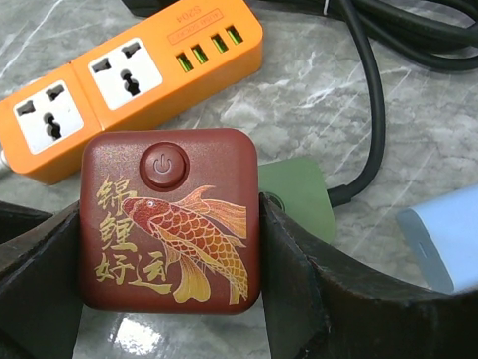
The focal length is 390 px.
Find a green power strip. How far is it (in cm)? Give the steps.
Location: (292, 182)
Edge pixels: (271, 162), (334, 217)
Apparent size = √((334 - 271)² + (217 - 162)²) = 84 px
Physical size ≈ 4.0 cm
Depth = focal length × physical size / apparent size = 390 × 4.0 / 84 = 18.6 cm
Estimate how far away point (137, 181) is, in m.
0.122
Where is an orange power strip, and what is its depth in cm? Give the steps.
Location: (182, 55)
Edge pixels: (5, 154), (253, 16)
Apparent size = √((253 - 5)² + (154 - 16)²) = 284 px
Physical size ≈ 15.8 cm
Depth = focal length × physical size / apparent size = 390 × 15.8 / 284 = 21.7 cm
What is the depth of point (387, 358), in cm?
5.4
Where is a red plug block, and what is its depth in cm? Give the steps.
Location: (169, 197)
Edge pixels: (169, 131), (169, 312)
Apparent size = 312 - 131 = 181 px
Physical size ≈ 5.5 cm
Depth = focal length × physical size / apparent size = 390 × 5.5 / 181 = 11.9 cm
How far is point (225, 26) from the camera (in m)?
0.215
